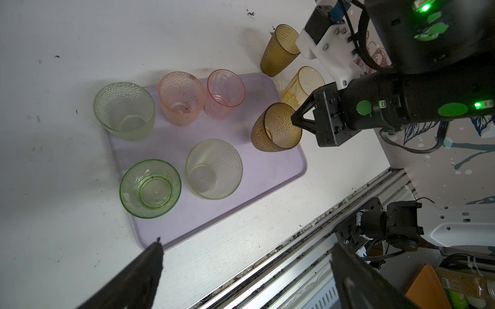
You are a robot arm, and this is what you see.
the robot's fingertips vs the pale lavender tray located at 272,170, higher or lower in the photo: Lower
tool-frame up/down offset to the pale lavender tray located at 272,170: 13.2 cm down
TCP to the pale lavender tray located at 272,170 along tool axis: 28.1 cm
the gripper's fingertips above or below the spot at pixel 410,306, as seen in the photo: Above
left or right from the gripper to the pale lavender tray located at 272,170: Right
